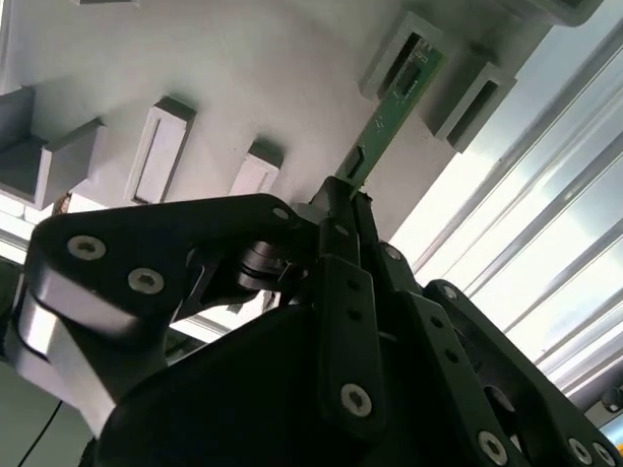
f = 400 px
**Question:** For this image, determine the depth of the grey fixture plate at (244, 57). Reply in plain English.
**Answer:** From where the picture was taken, the grey fixture plate at (244, 57) is about 17.6 centimetres away.

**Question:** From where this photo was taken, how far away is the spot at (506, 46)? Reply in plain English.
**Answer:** The range from the camera to the spot at (506, 46) is 16.8 centimetres.

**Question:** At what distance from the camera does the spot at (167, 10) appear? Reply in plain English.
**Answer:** Along the camera's viewing axis, the spot at (167, 10) is 16.8 centimetres out.

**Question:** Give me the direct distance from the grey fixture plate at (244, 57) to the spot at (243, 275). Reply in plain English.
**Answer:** The real-world distance between the grey fixture plate at (244, 57) and the spot at (243, 275) is approximately 11.3 centimetres.

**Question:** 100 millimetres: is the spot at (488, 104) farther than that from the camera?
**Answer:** yes

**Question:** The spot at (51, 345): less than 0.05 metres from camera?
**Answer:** no

